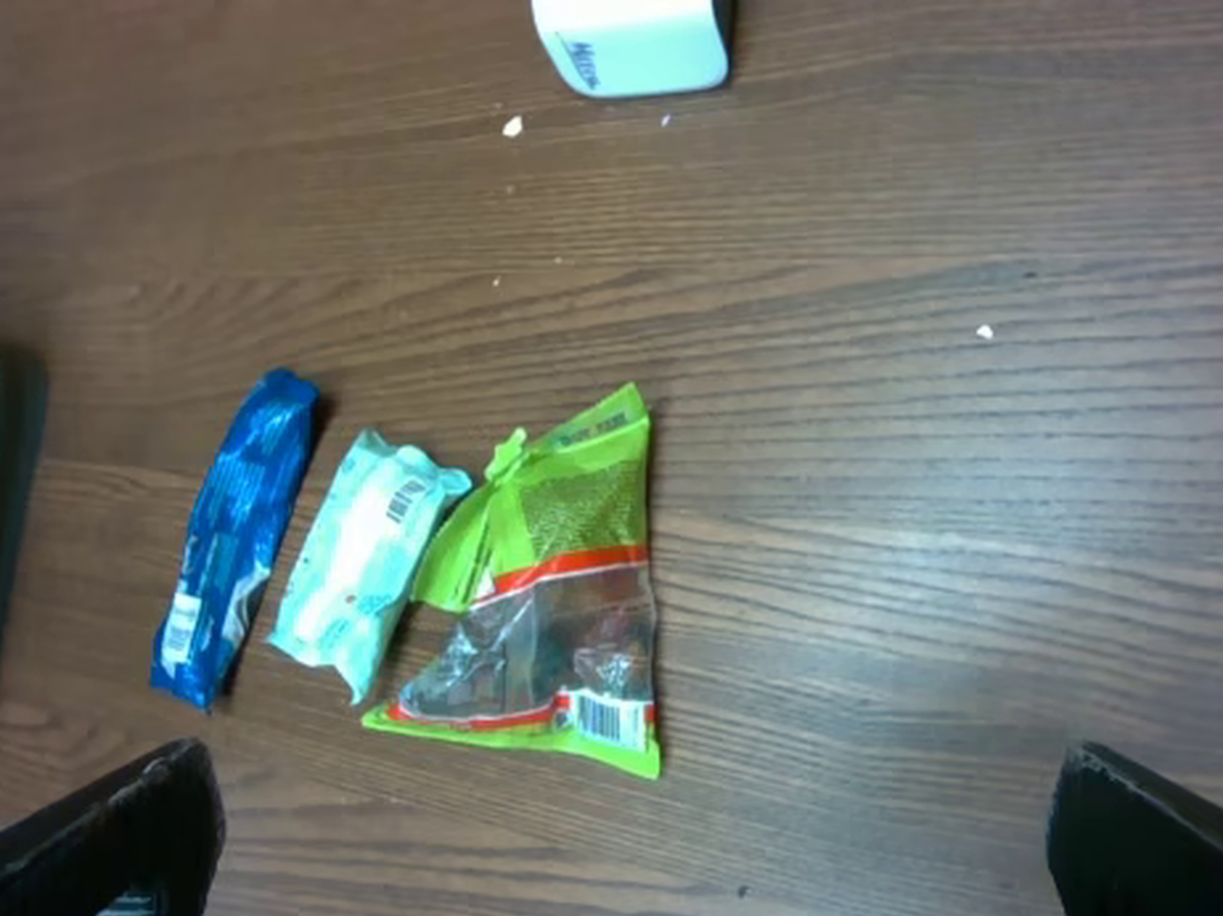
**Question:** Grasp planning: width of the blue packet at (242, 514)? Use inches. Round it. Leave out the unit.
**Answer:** 2

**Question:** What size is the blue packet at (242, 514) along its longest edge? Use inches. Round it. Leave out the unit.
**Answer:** 7

